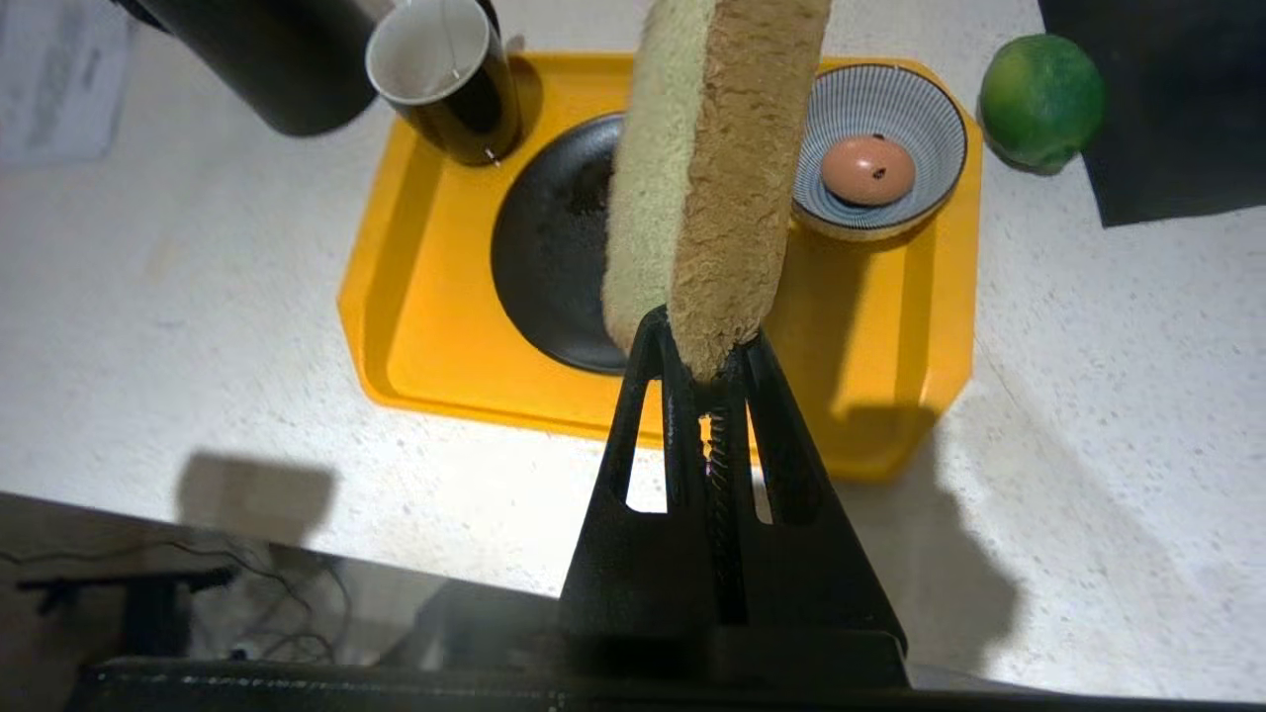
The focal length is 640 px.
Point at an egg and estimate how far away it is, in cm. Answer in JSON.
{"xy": [867, 164], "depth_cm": 40.1}
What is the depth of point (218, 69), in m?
0.499
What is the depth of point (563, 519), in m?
0.425
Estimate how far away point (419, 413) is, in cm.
46.6
